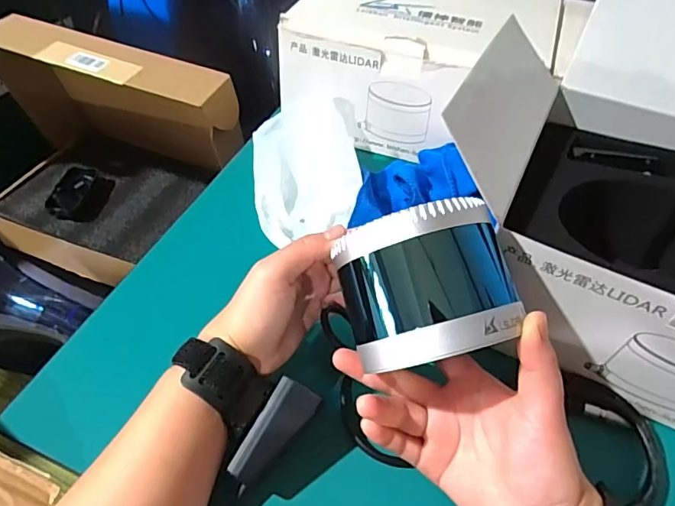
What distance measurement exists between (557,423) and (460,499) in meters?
0.081

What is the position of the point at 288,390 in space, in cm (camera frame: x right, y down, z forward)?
(-3.2, 8.8, 31.2)

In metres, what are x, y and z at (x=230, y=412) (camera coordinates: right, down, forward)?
(-0.068, 0.100, 0.303)

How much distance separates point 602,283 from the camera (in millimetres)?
309

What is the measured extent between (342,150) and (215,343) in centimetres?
25.5

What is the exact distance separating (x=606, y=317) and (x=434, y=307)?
12.4 centimetres

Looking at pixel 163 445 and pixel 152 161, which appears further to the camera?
pixel 152 161

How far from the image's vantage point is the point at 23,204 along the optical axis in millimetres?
798

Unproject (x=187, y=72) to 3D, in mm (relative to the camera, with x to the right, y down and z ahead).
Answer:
(-204, -244, 652)

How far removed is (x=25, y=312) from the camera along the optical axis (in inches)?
34.30

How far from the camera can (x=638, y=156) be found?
419 mm

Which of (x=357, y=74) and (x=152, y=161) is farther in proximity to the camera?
(x=152, y=161)

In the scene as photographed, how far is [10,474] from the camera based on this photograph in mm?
294

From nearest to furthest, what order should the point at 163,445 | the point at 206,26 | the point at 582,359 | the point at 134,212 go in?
the point at 163,445
the point at 582,359
the point at 134,212
the point at 206,26

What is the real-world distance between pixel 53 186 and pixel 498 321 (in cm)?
81.3

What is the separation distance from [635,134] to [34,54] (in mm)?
736

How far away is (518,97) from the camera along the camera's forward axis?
0.386m

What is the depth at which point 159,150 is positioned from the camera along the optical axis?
3.067 ft

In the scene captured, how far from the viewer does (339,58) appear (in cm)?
50.0

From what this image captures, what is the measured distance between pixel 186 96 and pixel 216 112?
4.3 cm

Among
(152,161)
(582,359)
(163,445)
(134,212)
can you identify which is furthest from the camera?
(152,161)

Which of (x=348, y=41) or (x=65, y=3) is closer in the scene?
(x=348, y=41)

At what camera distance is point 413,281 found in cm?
29.0
